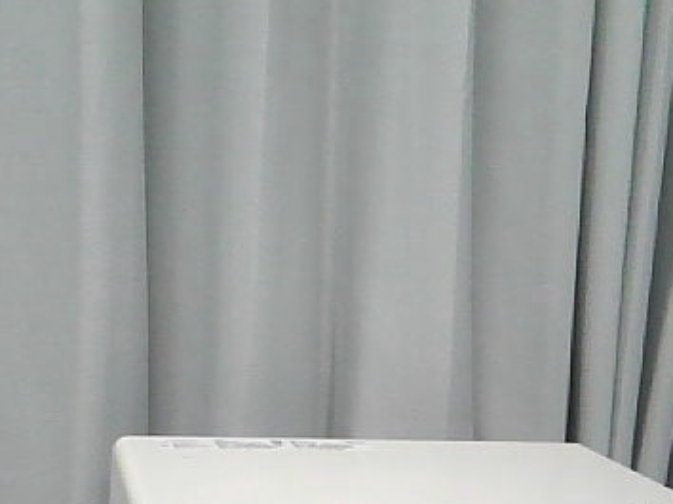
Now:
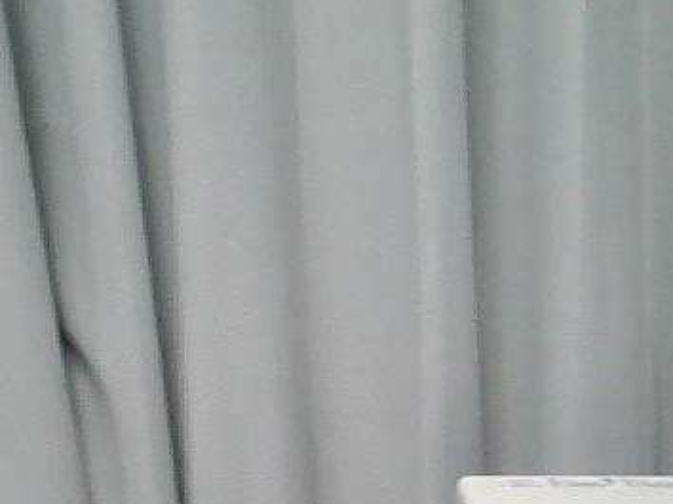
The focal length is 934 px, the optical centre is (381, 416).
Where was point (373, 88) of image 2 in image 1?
out of view
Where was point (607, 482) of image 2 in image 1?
[275, 443]
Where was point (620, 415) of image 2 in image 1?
[291, 379]
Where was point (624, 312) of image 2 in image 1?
[297, 274]
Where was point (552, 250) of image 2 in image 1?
[224, 200]
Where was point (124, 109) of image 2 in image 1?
out of view
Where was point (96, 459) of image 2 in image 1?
out of view
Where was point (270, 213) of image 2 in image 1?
out of view
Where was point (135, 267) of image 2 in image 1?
out of view
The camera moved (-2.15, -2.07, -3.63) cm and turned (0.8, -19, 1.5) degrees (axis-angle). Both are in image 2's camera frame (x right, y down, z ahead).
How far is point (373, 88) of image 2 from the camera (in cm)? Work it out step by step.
Match in image 1: out of view, so can't triangulate
Estimated depth ≈ 71.6 cm
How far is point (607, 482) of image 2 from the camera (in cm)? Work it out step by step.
Match in image 1: (275, 443)
Lens distortion: small
With the camera's turn undone = (275, 443) rotated by (-0.8, 19, -1.5) degrees = (589, 455)
Disparity in y = 455 - 482 = -27 px
Pixels from centre = 455 - 416 = 39 px
Depth = (focal length * move down - pixels from centre * move ahead) / disparity = (934 * (-2.07) - 39 * (-3.63)) / (-27) = (-1933.38 - (-141.57)) / (-27) = -1791.81 / (-27) = 66.4 cm
